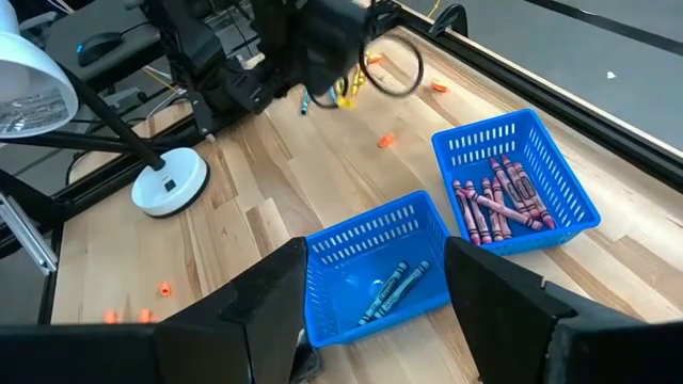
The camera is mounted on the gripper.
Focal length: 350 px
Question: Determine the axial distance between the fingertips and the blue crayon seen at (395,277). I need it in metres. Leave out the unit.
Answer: 0.216

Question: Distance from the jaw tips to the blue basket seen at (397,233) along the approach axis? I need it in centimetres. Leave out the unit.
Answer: 25.3

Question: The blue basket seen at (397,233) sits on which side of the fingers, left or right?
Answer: right

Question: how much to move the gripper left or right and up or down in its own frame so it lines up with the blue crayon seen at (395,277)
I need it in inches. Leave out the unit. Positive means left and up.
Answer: [-1.5, -6.3]

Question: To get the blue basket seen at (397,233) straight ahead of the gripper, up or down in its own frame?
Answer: down

